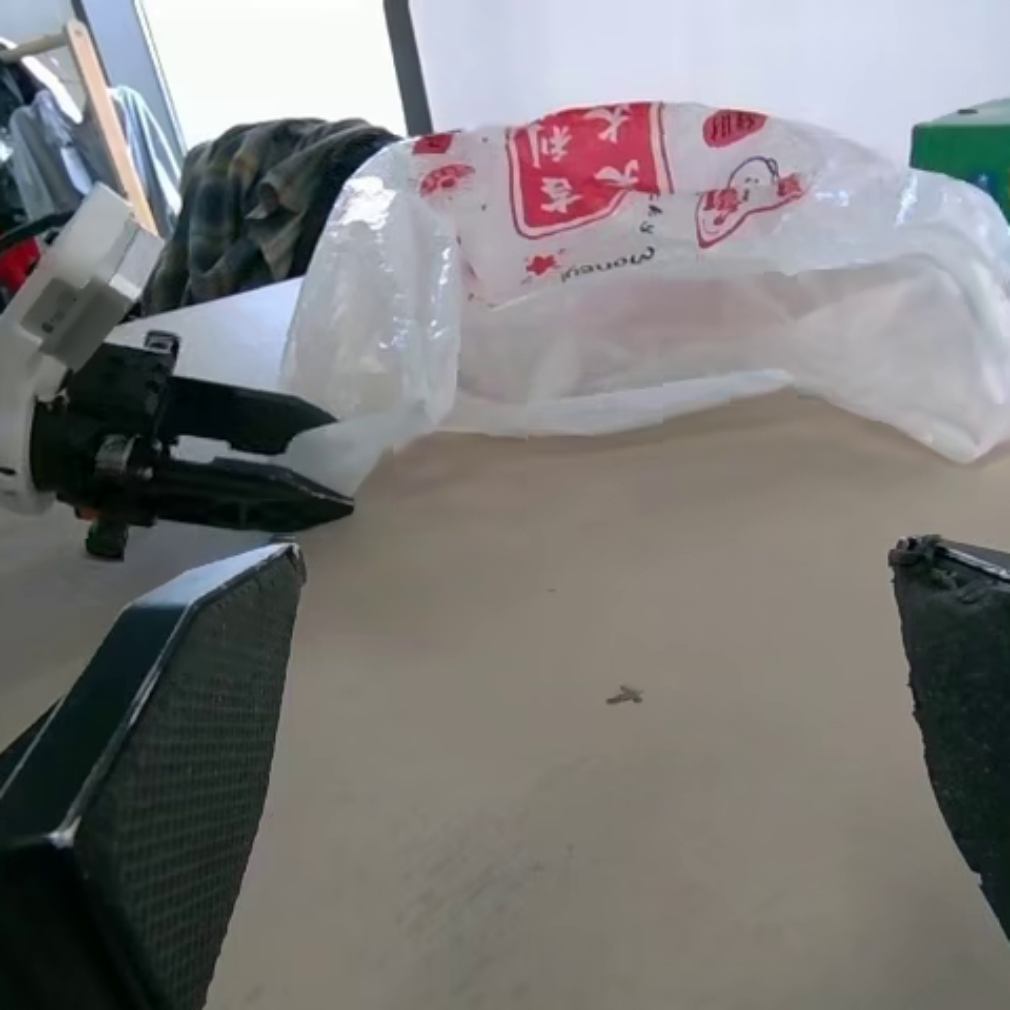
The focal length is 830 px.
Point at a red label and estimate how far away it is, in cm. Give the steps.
Location: (577, 158)
Endpoints: (510, 179), (666, 157)
Size in pixels = √((666 − 510)² + (179 − 157)²) = 158 px
True size ≈ 7.3 cm
Distance = focal length × true size / size in pixels = 830 × 7.3 / 158 = 38.3 cm
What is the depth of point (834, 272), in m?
0.320
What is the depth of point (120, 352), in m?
0.290
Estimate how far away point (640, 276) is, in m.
0.350
